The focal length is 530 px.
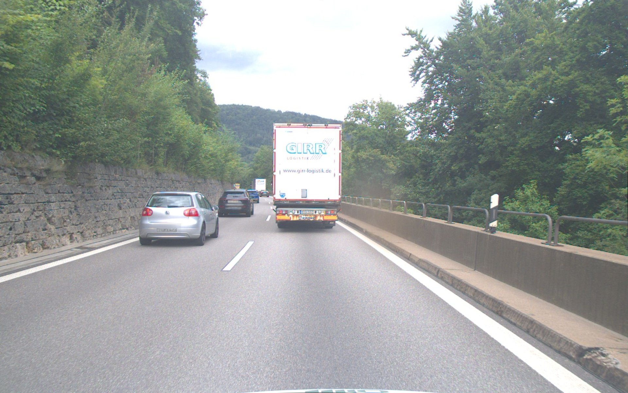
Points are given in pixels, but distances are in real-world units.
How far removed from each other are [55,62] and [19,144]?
8.62 feet

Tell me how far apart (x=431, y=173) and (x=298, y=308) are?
29.0 meters

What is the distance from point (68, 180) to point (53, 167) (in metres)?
1.19

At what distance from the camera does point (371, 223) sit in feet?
77.2

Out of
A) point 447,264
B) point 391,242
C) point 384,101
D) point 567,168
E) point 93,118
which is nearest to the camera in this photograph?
point 447,264

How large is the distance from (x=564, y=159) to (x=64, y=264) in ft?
75.2

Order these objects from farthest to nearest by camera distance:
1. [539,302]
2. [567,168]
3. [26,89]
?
[567,168] → [26,89] → [539,302]

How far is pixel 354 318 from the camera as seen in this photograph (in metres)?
6.38

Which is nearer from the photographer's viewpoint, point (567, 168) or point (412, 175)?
point (567, 168)

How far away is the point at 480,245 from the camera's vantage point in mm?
9792

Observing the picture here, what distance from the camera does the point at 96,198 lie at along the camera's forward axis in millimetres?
16464

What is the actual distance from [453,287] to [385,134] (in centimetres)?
4712

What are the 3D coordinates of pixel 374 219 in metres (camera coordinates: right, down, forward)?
(2.34, 1.05, 22.41)

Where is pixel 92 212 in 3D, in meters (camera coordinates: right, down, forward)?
(-6.80, 0.54, 15.86)

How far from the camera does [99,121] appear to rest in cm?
1773

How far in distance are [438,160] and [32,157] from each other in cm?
2608

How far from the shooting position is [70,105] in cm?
1482

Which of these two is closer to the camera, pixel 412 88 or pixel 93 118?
pixel 93 118

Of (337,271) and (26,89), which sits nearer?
(337,271)

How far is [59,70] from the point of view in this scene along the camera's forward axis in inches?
554

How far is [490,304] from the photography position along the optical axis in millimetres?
7219

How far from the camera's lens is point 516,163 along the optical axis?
26.4 m

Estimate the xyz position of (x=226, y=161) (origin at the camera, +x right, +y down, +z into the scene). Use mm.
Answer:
(-9729, -3160, 55441)
